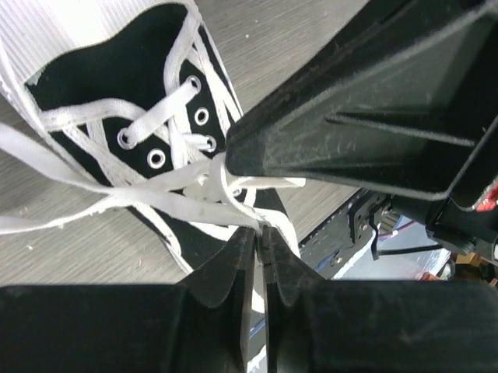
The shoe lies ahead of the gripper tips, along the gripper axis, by 4.2 cm.
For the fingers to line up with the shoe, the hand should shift 6.0 cm to the left.
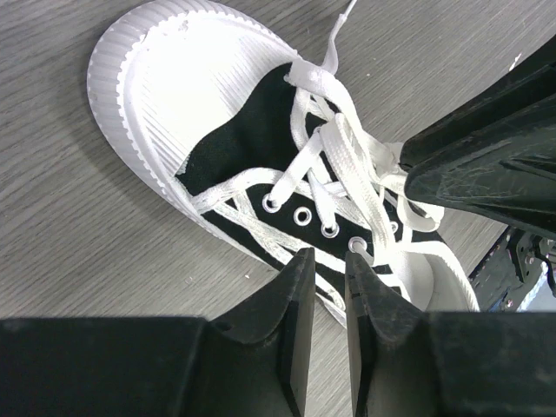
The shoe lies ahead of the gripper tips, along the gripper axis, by 4.6 cm.
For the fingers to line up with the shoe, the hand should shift 4.1 cm to the left.
